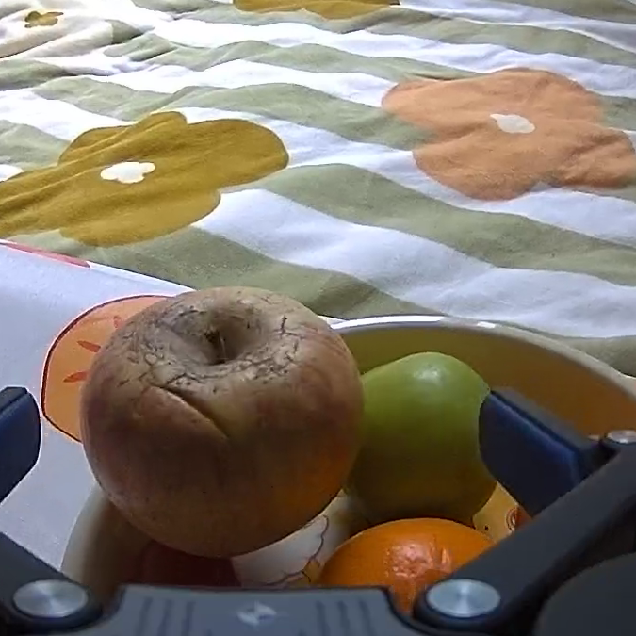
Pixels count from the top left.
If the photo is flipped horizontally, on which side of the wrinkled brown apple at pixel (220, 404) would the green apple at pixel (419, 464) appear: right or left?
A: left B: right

A: left

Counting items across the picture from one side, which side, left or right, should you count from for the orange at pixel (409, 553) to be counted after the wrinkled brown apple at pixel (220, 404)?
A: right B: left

B: left

